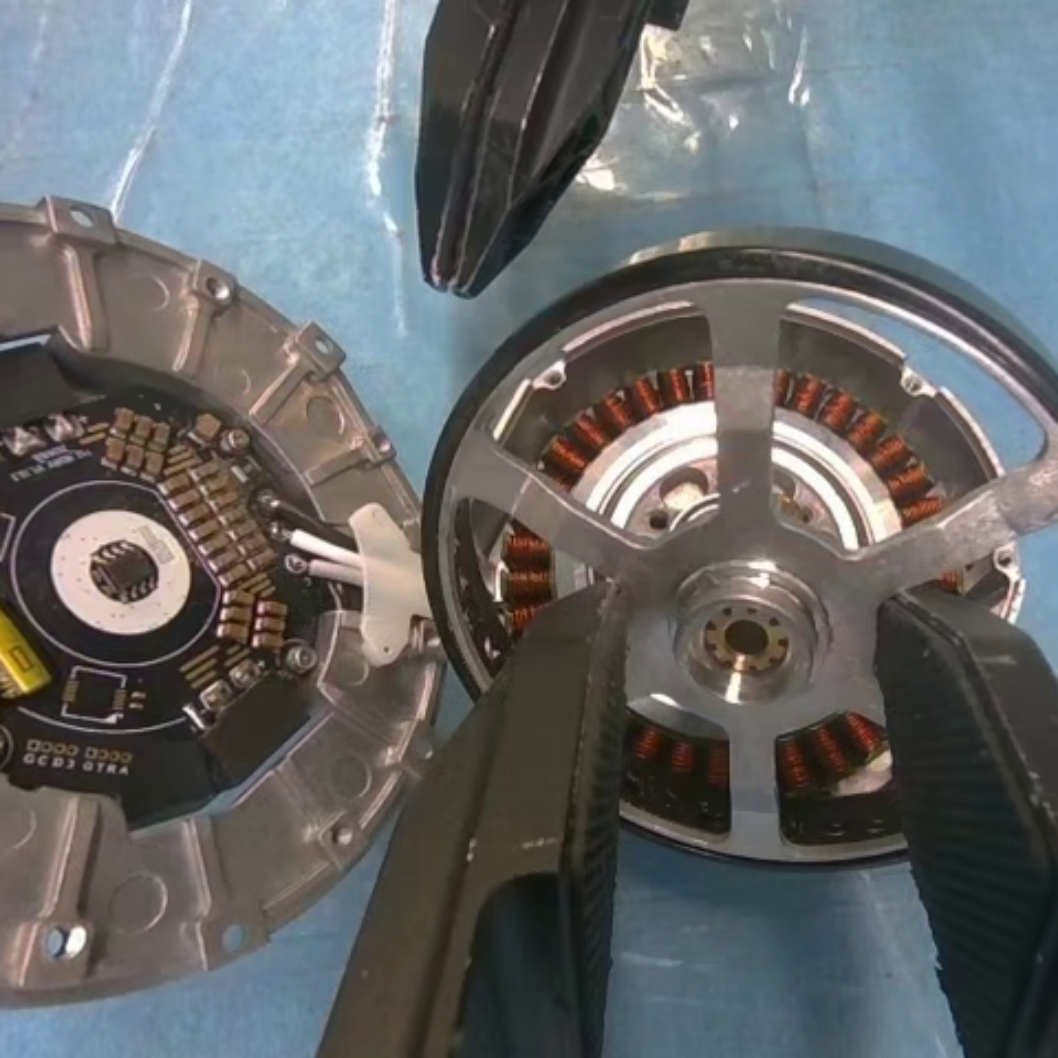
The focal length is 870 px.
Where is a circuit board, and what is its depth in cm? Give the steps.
Pixel: (109, 530)
Endpoints: (143, 389), (143, 823)
Size in the image = 823 - 389 = 434 px
True size ≈ 5.2 cm
Depth = focal length * true size / size in the image = 870 * 5.2 / 434 = 10.4 cm
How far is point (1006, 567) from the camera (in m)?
0.109
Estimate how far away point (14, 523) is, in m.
0.093
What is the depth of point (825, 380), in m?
0.136
